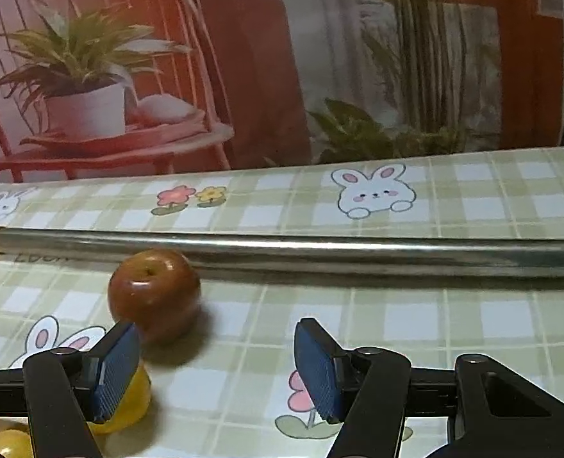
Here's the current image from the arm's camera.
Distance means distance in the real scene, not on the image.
[request] Measure the straight-line distance from the point at (273, 215) to the point at (379, 11). Reply in plain English.
[reply] Roughly 32.2 cm.
[request] Which is at a greater distance from the camera, the point at (19, 82) or the point at (379, 11)? Reply in plain English.
[reply] Probably the point at (19, 82).
[request] At what distance from the camera does the point at (343, 369) appear? Reply in plain English.
[reply] I'd say 10.2 cm.
[request] From the camera's point of view, is the point at (440, 180) or the point at (448, 378) farther away? Reply in plain English.
[reply] It would be the point at (440, 180).
